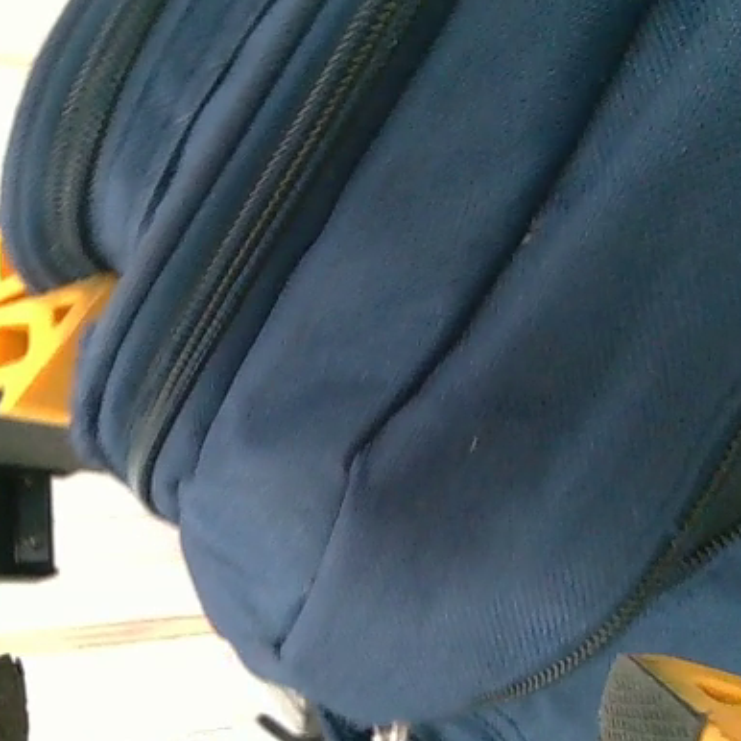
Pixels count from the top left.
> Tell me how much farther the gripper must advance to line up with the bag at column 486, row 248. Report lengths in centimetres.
About 4.2 cm.
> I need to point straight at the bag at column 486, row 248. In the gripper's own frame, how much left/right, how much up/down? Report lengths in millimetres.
The gripper should go 26 mm to the right and 45 mm up.
